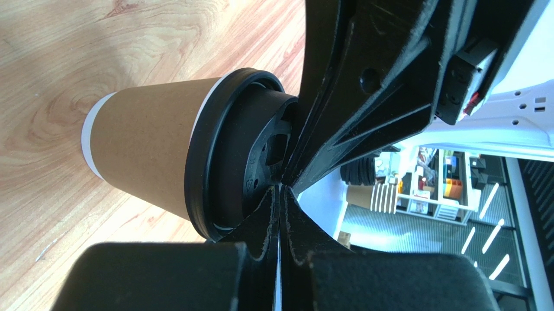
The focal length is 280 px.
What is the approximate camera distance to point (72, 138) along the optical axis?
151 mm

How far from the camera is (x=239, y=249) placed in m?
0.034

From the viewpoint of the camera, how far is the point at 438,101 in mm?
125

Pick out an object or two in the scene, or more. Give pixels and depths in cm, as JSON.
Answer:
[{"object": "kraft-brown cup", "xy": [143, 145], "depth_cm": 12.5}, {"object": "black lid", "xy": [227, 155], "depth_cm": 11.0}]

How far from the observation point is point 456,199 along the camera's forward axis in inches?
157.73

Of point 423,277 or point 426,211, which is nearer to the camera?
point 423,277

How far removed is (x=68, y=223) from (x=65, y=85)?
0.075m

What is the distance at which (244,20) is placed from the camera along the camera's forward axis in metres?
0.284

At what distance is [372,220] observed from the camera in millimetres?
4227

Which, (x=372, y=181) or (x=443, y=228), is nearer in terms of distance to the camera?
(x=372, y=181)

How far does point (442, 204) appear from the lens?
13.008ft

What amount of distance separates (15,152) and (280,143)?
0.124 m

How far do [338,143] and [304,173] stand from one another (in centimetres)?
2.3

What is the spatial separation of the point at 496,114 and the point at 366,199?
581 millimetres

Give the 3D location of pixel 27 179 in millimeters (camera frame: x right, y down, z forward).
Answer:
(-123, 10, 135)

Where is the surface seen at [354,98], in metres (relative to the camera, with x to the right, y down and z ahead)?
(0.027, -0.022, 0.104)

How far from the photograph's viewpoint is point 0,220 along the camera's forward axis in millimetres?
128

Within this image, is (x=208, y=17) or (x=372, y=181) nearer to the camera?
(x=208, y=17)
